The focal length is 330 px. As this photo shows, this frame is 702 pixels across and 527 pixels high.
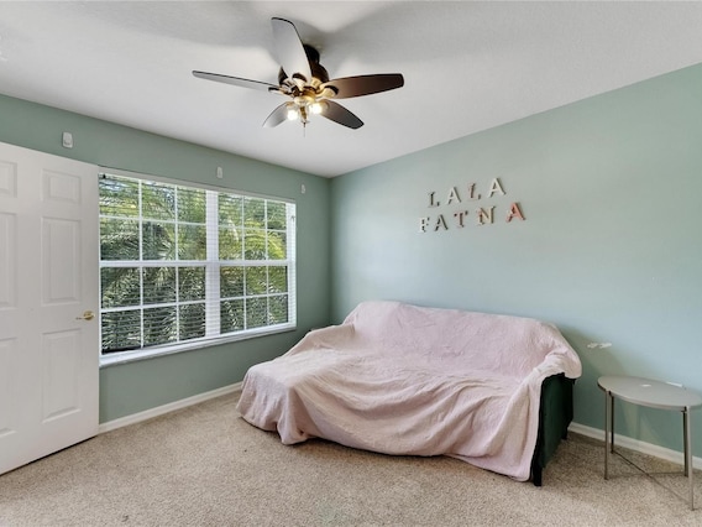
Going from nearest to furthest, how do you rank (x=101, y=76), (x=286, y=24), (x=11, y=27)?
(x=286, y=24) < (x=11, y=27) < (x=101, y=76)

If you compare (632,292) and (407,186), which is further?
(407,186)

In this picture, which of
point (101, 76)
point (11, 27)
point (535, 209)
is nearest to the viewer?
point (11, 27)

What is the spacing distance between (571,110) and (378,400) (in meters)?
2.64

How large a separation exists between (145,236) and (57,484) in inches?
72.6

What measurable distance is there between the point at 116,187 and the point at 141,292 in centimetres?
93

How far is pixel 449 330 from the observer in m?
2.95

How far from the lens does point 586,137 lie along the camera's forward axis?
2493 mm

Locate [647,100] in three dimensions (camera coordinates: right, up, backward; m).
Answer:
(2.02, 1.11, -2.24)

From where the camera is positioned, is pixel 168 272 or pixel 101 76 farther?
pixel 168 272

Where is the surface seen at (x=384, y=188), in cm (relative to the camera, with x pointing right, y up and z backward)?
(40, 87, -386)

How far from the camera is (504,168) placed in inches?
114

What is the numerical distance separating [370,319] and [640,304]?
2.21m

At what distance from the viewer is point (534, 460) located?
1.90m

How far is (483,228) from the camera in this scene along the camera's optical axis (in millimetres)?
3054

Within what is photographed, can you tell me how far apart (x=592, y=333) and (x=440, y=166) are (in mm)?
1958

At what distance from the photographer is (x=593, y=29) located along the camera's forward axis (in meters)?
1.72

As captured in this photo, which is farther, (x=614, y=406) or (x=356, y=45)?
(x=614, y=406)

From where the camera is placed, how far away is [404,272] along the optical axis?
3.70 metres

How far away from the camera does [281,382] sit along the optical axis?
2497 mm

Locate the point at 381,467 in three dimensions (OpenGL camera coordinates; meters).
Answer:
(0.20, -1.31, -2.14)

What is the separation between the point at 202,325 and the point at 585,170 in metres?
3.66

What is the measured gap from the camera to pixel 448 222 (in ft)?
10.9
